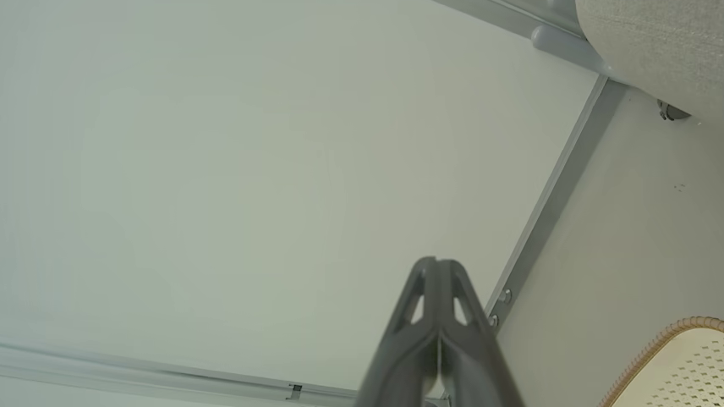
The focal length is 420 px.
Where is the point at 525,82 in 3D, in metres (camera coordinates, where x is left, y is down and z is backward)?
(-0.307, -0.228, -0.760)

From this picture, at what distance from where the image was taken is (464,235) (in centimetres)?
89.8

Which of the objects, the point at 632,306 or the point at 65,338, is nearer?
the point at 632,306

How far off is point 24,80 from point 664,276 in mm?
1107

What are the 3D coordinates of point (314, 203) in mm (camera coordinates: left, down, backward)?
(95, 2, -878)

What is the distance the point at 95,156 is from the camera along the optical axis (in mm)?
849

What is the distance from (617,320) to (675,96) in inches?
18.51

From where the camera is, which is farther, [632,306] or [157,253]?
[157,253]

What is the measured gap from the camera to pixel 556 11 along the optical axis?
2.292ft

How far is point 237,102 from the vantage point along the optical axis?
800mm

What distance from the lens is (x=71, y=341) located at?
3.412 ft

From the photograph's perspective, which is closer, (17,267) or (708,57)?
(708,57)

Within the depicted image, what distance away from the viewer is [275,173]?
854mm

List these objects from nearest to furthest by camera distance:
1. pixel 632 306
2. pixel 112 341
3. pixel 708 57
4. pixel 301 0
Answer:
pixel 708 57 < pixel 632 306 < pixel 301 0 < pixel 112 341

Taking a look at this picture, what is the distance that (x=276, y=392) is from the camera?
105.3 centimetres

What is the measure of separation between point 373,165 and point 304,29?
26.7 cm

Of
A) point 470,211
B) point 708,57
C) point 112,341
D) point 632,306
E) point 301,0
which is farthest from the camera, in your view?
point 112,341

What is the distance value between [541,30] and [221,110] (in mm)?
592

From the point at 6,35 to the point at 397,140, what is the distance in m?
0.677

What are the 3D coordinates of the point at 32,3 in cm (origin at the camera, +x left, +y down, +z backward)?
(52.8, -32.1, -74.6)

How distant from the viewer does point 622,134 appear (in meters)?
0.740

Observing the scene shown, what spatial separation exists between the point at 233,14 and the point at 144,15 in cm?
14.3

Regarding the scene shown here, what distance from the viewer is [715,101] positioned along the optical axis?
244mm
